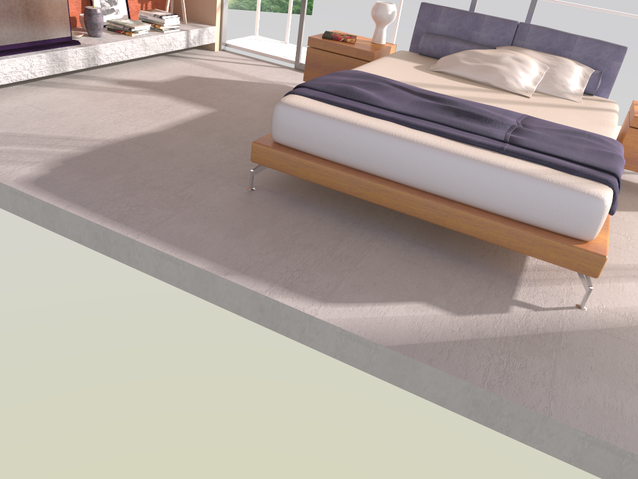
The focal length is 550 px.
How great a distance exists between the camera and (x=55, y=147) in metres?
3.50

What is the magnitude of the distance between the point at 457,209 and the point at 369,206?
27.4 inches

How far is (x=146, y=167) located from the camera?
3430 mm

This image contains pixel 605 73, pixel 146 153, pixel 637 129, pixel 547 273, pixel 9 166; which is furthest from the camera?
pixel 605 73

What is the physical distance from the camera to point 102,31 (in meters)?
4.96

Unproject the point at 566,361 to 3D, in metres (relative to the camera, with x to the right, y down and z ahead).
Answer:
(1.06, 0.52, 2.36)

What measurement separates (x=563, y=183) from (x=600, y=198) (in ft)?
0.57

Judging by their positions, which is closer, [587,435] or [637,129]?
[587,435]

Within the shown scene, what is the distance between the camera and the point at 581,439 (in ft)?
6.71

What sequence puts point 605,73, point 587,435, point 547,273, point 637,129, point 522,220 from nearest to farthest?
point 587,435 < point 522,220 < point 547,273 < point 637,129 < point 605,73

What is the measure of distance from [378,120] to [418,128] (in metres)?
0.23

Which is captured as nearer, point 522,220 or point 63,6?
point 522,220

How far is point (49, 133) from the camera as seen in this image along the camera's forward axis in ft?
12.1

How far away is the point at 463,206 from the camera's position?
2834 millimetres

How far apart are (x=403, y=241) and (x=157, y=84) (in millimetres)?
2982

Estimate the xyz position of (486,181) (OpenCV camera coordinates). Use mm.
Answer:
(827, -287, 2722)

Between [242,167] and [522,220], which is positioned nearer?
[522,220]

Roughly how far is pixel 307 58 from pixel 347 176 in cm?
226

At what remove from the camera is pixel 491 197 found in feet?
9.00

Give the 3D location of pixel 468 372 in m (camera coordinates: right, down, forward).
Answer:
(0.60, 0.53, 2.22)

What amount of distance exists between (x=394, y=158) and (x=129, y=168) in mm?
1632

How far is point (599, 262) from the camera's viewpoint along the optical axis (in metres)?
2.60

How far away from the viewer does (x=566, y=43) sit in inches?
172
